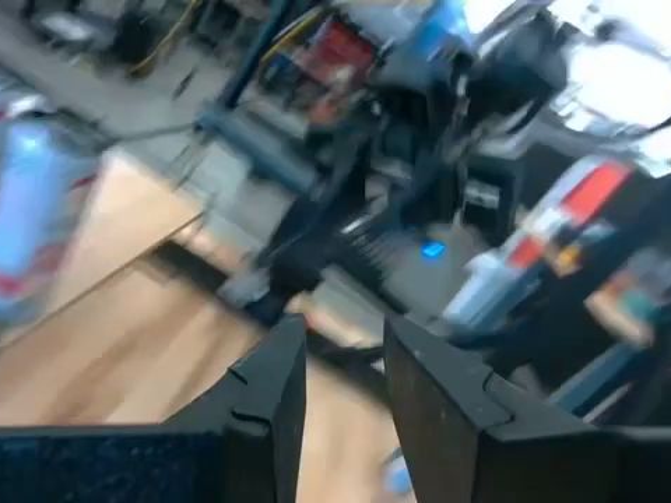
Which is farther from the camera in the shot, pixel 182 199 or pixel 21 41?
pixel 21 41

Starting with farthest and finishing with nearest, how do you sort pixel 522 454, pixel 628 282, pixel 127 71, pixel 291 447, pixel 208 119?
1. pixel 127 71
2. pixel 628 282
3. pixel 208 119
4. pixel 291 447
5. pixel 522 454

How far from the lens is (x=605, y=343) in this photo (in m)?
2.401

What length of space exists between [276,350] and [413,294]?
104.1 centimetres

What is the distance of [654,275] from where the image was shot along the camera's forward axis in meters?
2.584

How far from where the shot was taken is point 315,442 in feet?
2.033

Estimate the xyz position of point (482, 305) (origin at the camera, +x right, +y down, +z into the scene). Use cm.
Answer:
(115.4, 42.6, 364.0)

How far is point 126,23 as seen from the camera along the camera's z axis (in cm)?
382.6

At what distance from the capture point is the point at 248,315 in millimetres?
758

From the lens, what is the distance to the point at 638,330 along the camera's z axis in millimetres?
2253

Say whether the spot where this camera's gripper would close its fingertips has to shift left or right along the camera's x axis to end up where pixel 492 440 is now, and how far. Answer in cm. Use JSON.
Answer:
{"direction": "right", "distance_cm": 1.7}

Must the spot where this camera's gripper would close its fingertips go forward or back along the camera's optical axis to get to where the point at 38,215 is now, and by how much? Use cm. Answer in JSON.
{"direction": "forward", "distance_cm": 17.3}

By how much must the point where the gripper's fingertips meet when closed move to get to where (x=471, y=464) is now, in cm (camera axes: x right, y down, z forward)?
(1.6, 0.9, -4.6)

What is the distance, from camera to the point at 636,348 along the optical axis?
2213 mm

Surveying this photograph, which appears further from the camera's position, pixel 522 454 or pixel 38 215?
pixel 38 215

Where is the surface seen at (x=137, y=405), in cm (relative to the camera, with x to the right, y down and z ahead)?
(-22.8, 17.8, 50.4)

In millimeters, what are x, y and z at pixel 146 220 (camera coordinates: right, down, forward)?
(-236, -39, 548)

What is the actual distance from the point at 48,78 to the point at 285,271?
10.883ft

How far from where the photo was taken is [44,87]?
9.610ft

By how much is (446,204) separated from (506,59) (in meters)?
0.121

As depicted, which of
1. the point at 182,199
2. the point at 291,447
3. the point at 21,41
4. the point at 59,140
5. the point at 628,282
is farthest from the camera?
the point at 21,41

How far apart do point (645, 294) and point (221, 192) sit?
265.0cm

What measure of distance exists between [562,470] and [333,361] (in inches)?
29.08

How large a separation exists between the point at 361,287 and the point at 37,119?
2.717 ft

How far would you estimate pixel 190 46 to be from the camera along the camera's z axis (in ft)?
17.343

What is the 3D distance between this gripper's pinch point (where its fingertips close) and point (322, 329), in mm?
748

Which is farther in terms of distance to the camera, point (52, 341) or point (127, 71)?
point (127, 71)
